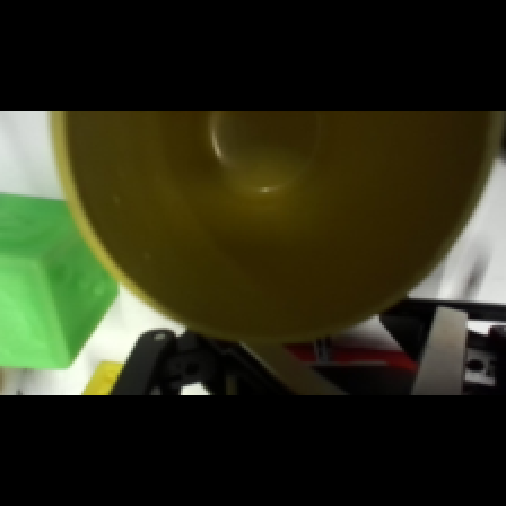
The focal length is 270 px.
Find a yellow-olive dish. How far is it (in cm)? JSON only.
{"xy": [272, 215], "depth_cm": 11.6}
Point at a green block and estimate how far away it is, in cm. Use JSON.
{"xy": [46, 283], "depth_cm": 10.1}
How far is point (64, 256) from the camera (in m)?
0.108
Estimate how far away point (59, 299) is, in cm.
10.9
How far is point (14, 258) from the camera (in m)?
0.094
